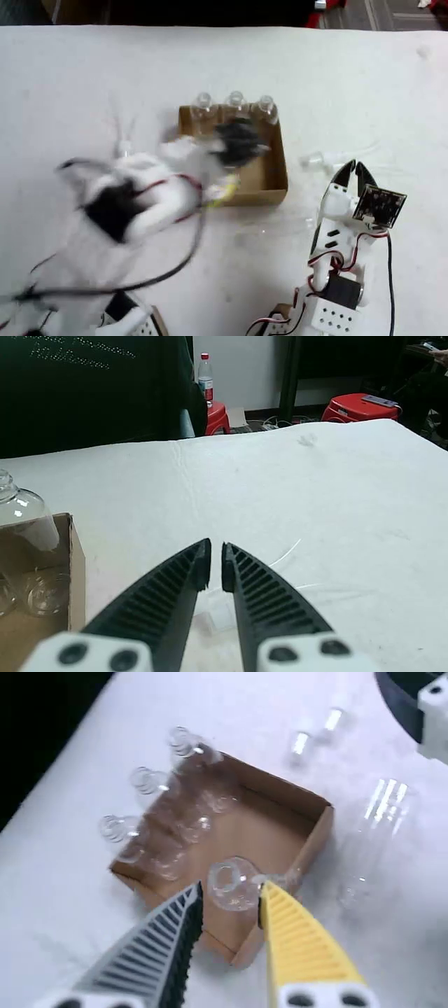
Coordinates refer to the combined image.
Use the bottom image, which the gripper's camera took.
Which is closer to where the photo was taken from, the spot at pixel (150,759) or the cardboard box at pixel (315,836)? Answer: the cardboard box at pixel (315,836)
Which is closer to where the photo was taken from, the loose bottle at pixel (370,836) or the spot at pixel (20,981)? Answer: the loose bottle at pixel (370,836)
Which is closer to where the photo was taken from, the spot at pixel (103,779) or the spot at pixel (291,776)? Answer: the spot at pixel (291,776)
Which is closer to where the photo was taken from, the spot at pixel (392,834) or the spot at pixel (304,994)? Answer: the spot at pixel (304,994)
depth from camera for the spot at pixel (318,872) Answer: around 30 cm
